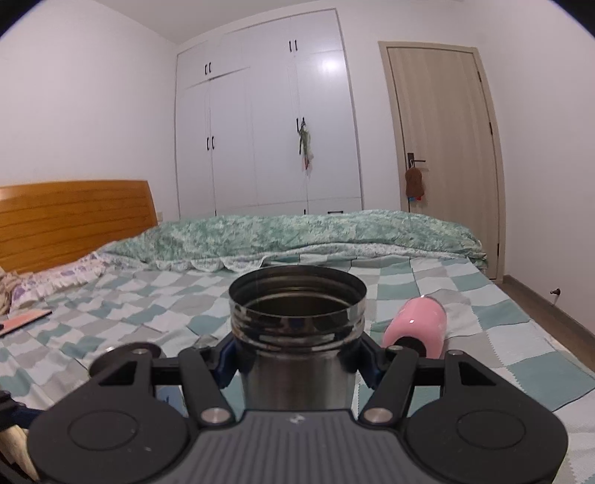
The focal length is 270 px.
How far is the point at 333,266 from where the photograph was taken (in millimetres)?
917

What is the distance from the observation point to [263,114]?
6.925 ft

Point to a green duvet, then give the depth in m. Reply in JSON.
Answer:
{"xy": [297, 235], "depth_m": 1.055}

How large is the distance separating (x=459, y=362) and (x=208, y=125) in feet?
9.00

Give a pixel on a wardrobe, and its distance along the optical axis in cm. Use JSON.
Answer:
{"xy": [268, 123], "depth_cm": 211.9}

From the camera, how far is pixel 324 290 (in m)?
0.14

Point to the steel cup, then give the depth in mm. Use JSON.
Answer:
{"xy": [297, 335], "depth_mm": 93}

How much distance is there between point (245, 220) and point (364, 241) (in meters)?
0.62

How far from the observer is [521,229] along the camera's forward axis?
1581mm

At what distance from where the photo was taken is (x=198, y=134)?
231.0cm

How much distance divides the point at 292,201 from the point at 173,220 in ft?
3.90

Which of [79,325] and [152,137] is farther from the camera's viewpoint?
[152,137]

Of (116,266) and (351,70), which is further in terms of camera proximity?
(351,70)

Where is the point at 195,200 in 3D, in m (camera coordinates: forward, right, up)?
(2.466, -0.986, 0.657)

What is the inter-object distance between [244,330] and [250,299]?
30mm

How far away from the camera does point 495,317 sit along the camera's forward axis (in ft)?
1.29

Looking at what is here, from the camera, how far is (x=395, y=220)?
1020 millimetres

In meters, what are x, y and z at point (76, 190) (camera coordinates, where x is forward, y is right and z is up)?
(1.321, -1.454, 0.516)

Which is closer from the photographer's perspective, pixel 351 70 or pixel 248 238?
pixel 248 238

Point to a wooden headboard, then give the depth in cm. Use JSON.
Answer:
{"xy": [74, 219], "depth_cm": 130.5}

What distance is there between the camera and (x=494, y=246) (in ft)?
6.12
